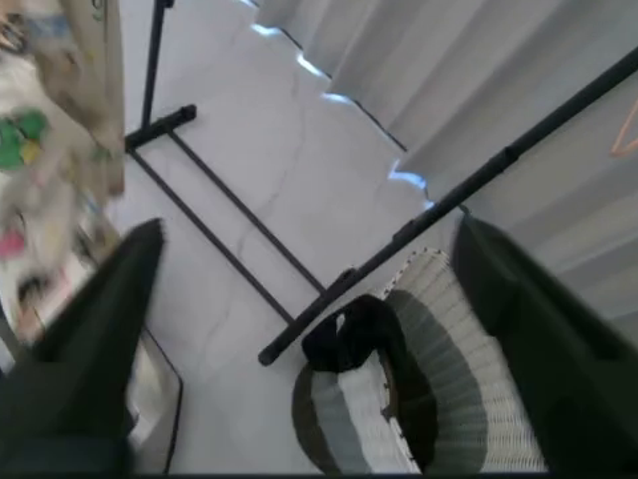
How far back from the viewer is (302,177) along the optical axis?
1460mm

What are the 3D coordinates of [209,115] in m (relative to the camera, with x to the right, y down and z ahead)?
(-0.373, -0.419, 1.414)

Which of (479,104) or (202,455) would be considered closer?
(202,455)

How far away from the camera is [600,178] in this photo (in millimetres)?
1344

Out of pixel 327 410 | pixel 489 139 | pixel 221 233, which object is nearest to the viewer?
pixel 327 410

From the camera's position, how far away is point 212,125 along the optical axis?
4.584 feet

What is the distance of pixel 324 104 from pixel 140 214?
868 millimetres

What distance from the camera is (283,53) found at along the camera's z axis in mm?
1707

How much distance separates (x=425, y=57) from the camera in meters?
1.506

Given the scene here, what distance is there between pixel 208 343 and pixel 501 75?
116.9cm

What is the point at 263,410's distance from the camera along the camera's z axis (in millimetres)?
1064

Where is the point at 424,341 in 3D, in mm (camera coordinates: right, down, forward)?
(251, 247, 1062)

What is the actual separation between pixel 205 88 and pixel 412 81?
74.1 centimetres

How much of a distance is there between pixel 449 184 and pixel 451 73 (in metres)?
0.382

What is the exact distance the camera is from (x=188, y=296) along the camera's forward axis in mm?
1104

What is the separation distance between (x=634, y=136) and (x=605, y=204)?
244 mm

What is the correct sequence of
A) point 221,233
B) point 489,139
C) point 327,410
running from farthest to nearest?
point 489,139 > point 221,233 > point 327,410

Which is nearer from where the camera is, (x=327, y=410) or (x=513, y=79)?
(x=327, y=410)

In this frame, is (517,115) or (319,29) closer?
(517,115)

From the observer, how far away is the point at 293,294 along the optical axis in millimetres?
1245

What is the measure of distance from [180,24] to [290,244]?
951 mm

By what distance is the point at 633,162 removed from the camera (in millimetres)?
1260

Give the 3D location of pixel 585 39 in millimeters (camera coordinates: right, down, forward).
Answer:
(687, -519, 1172)
